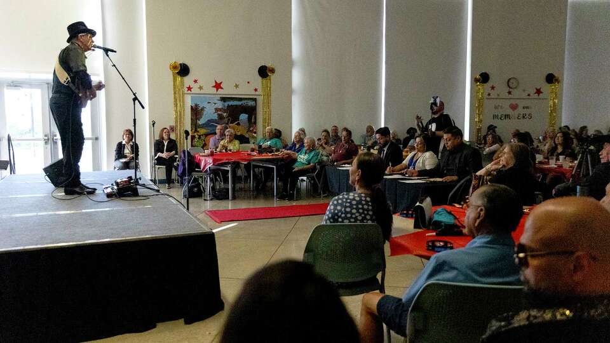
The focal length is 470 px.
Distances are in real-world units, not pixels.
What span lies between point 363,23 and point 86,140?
730cm

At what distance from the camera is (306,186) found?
9.73 metres

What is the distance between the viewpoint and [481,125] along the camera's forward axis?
13.2 metres

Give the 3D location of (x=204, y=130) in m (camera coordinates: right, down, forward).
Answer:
(-2.33, -0.96, 11.08)

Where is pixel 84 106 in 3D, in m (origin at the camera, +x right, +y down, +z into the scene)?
(-2.04, -0.60, 4.41)

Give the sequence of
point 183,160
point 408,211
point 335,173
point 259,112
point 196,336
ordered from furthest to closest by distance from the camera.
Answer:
point 259,112
point 183,160
point 335,173
point 408,211
point 196,336

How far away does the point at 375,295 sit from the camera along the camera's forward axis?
225cm

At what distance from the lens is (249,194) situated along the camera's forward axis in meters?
9.18

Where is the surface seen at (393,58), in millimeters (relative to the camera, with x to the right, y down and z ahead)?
(2351, -2991, 12594)

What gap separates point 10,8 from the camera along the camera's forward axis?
9.70 meters

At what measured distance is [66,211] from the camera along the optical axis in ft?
12.3

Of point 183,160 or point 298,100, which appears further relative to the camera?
point 298,100

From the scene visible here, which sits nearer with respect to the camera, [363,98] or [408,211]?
[408,211]

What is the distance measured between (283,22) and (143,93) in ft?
12.2

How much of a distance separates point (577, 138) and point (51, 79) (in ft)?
40.2

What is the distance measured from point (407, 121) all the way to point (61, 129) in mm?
9767

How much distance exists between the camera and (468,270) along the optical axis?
185 cm

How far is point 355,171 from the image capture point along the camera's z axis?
3.05 meters

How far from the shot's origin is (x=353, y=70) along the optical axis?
12.3 meters

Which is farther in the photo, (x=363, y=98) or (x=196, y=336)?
(x=363, y=98)

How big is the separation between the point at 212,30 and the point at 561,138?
7693 mm

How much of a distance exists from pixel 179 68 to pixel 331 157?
4188 millimetres

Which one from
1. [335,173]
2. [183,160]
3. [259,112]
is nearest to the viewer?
[335,173]
